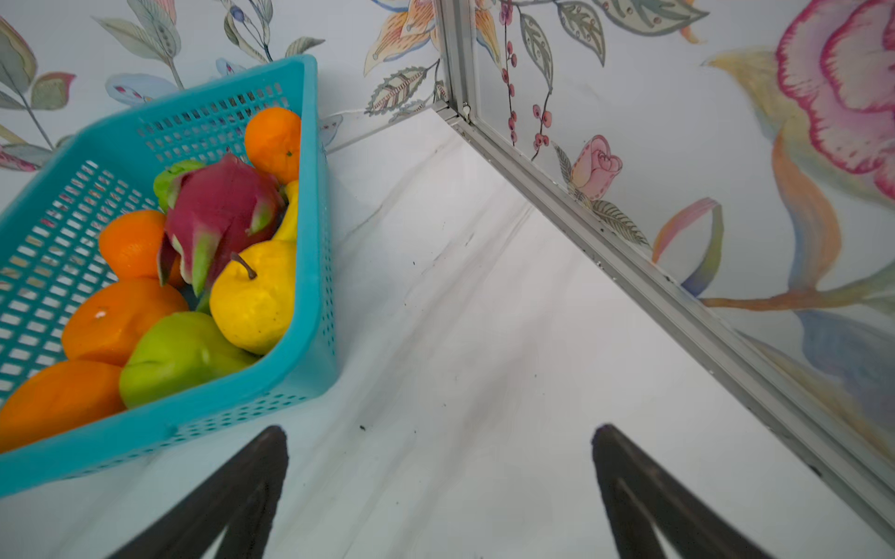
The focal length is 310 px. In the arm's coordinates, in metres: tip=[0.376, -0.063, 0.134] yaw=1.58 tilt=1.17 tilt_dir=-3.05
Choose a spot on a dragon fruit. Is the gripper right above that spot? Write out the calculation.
Dragon fruit: pixel (225, 201)
Spot straight below the gripper: (471, 489)
Gap right in the picture ≈ -0.190 m
Gap up in the picture ≈ 0.194 m
Picture right, in the arm's axes = (cos(yaw), sin(yaw)) = (cos(1.58), sin(1.58)) = (-0.009, 1.000)
Picture up, in the arm's axes = (-sin(yaw), cos(yaw)) = (-1.000, -0.009)
Move = gap right · picture right + gap up · picture up = -0.190 · (-0.009, 1.000) + 0.194 · (-1.000, -0.009) = (-0.192, -0.192) m
Goal = tip + move = (0.376, -0.063) + (-0.192, -0.192) = (0.184, -0.255) m
Length of the move = √((-0.192)² + (-0.192)²) = 0.272 m
Lined up (within 0.02 m)? 0.272 ≥ 0.02, so no
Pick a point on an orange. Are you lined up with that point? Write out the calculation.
Orange: pixel (113, 319)
Spot straight below the gripper: (471, 489)
Gap right in the picture ≈ -0.256 m
Gap up in the picture ≈ 0.101 m
Picture right, in the arm's axes = (cos(yaw), sin(yaw)) = (cos(1.58), sin(1.58)) = (-0.009, 1.000)
Picture up, in the arm's axes = (-sin(yaw), cos(yaw)) = (-1.000, -0.009)
Move = gap right · picture right + gap up · picture up = -0.256 · (-0.009, 1.000) + 0.101 · (-1.000, -0.009) = (-0.099, -0.257) m
Goal = tip + move = (0.376, -0.063) + (-0.099, -0.257) = (0.277, -0.320) m
Length of the move = √((-0.099)² + (-0.257)²) = 0.275 m
Lined up (within 0.02 m)? 0.275 ≥ 0.02, so no
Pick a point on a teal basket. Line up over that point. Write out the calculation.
Teal basket: pixel (94, 183)
Spot straight below the gripper: (471, 489)
Gap right in the picture ≈ -0.356 m
Gap up in the picture ≈ 0.245 m
Picture right, in the arm's axes = (cos(yaw), sin(yaw)) = (cos(1.58), sin(1.58)) = (-0.009, 1.000)
Picture up, in the arm's axes = (-sin(yaw), cos(yaw)) = (-1.000, -0.009)
Move = gap right · picture right + gap up · picture up = -0.356 · (-0.009, 1.000) + 0.245 · (-1.000, -0.009) = (-0.242, -0.358) m
Goal = tip + move = (0.376, -0.063) + (-0.242, -0.358) = (0.134, -0.421) m
Length of the move = √((-0.242)² + (-0.358)²) = 0.432 m
Lined up to begin with (within 0.02 m)? 0.432 ≥ 0.02, so no
